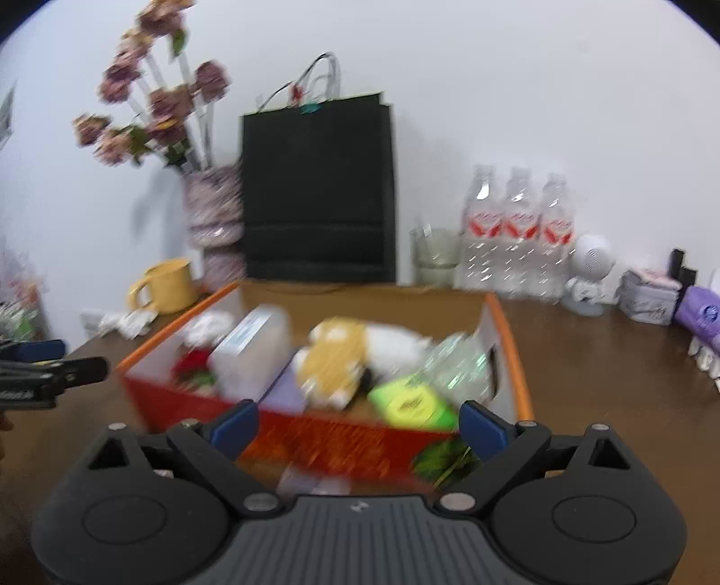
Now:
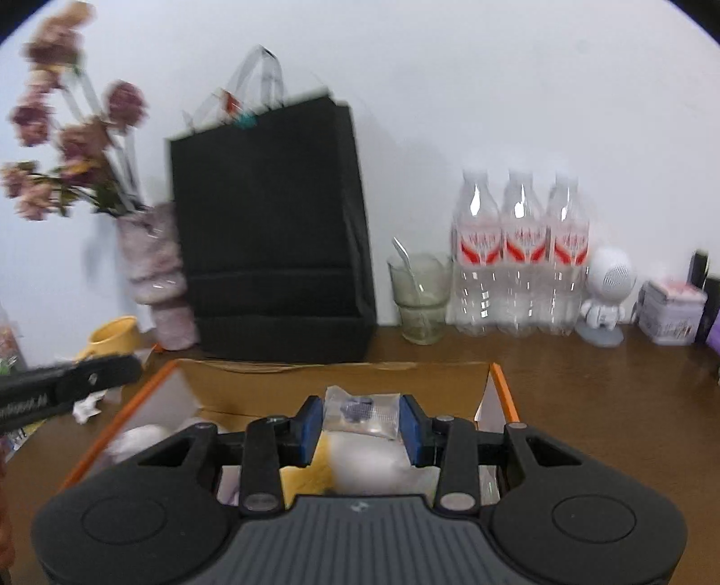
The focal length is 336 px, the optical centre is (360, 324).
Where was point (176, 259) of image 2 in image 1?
[235, 212]
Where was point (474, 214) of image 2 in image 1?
[482, 198]
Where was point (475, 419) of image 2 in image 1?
[472, 341]
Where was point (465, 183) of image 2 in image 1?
[477, 174]
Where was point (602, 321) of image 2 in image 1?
[584, 295]
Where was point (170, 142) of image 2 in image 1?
[244, 117]
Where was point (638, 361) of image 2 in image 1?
[614, 329]
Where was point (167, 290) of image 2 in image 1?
[224, 236]
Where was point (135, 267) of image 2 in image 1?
[196, 216]
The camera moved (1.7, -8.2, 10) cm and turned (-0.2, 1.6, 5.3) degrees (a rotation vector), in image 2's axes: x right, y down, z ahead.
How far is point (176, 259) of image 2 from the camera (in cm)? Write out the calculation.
Same point in image 1: (235, 212)
Lens distortion: too large to triangulate
Depth ~ 44.7 cm
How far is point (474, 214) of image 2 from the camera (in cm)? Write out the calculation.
Same point in image 1: (482, 198)
Lens distortion: too large to triangulate
Depth ~ 38.9 cm
